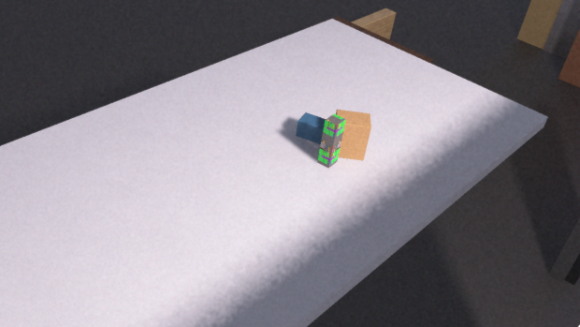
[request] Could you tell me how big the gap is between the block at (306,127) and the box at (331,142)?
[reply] 38 millimetres
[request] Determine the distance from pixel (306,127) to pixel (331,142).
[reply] 99 millimetres
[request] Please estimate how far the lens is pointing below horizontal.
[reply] 35°
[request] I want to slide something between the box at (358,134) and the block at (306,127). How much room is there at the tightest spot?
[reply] 13 millimetres
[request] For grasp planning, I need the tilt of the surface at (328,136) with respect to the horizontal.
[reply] 90°
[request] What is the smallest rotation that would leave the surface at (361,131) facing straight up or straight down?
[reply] 89°
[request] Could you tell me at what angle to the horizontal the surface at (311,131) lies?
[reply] 90°
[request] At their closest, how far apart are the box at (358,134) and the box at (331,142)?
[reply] 5 millimetres
